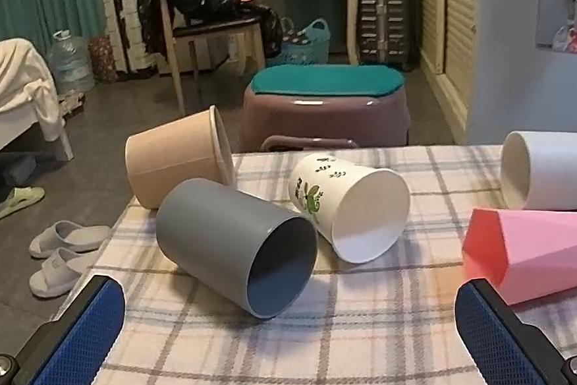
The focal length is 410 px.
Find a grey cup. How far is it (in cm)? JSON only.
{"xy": [254, 250], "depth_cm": 22.6}
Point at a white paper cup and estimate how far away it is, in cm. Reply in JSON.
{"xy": [356, 206], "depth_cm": 27.7}
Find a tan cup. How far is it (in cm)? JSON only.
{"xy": [192, 146], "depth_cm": 34.2}
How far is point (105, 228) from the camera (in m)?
1.176
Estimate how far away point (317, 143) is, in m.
0.744
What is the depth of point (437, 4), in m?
1.786
